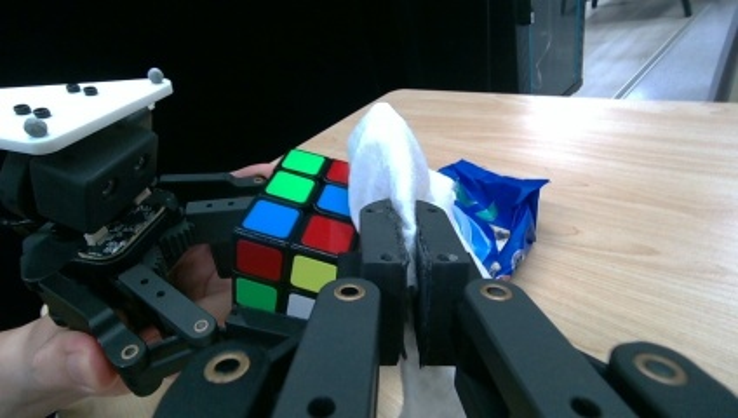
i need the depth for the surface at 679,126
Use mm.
366
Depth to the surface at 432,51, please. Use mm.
1440
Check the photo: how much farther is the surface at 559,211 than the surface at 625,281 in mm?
70
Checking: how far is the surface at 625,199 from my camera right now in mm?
305
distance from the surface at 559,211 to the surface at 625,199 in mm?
52
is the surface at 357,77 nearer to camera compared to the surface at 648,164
no
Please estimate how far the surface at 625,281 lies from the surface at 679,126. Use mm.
225
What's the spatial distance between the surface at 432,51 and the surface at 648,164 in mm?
1245
